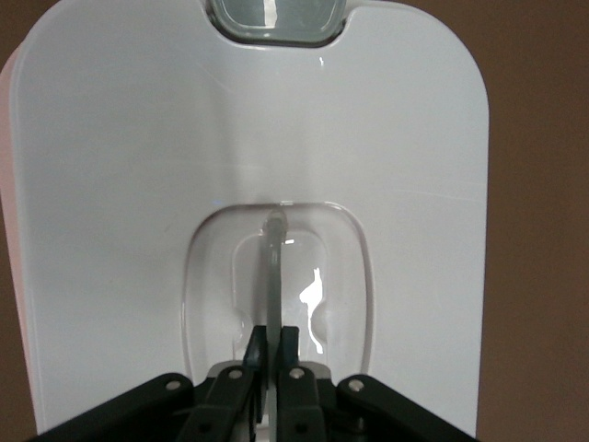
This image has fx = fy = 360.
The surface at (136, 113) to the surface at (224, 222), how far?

That's roughly 6.3 cm.

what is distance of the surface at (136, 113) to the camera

About 16.0 cm.

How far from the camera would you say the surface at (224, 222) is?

Close to 17.6 cm.

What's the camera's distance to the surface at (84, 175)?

It's about 16.1 cm away.

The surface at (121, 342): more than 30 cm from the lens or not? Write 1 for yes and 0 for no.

0

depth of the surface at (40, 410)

Roughly 17.2 cm.

